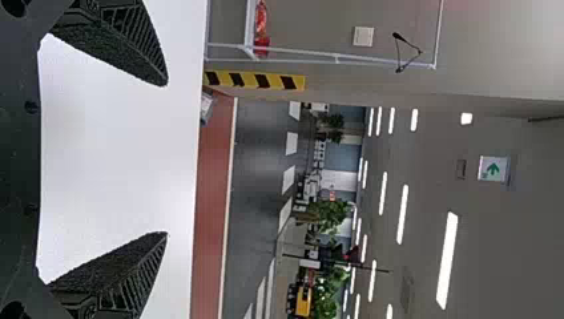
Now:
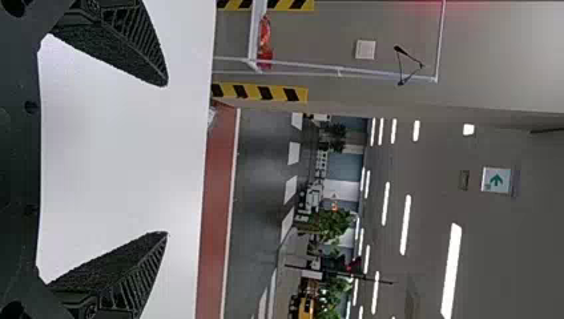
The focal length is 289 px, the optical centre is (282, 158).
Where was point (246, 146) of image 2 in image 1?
[244, 136]
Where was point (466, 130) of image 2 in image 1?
[464, 120]
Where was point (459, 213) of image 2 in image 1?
[456, 202]
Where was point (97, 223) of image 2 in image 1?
[80, 203]
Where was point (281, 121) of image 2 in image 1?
[279, 111]
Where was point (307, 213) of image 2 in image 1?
[305, 203]
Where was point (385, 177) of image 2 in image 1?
[382, 167]
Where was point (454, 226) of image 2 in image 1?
[450, 215]
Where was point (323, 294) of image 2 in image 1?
[321, 283]
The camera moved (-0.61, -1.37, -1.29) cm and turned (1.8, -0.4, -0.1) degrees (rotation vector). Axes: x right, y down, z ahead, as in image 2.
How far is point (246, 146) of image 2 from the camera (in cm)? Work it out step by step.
Same point in image 1: (244, 136)
Lens distortion: small
Corrected for the turn = (244, 136) rotated by (-1.8, 0.4, 0.1) degrees = (246, 145)
Parallax in y = 145 - 146 = -1 px, too small to triangulate
Estimated depth ≈ 348.7 cm
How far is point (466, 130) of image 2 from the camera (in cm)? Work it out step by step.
Same point in image 1: (464, 120)
Lens distortion: small
Corrected for the turn = (464, 120) rotated by (-1.8, 0.4, 0.1) degrees = (466, 129)
Parallax in y = 129 - 130 = -1 px, too small to triangulate
Estimated depth ≈ 364.3 cm
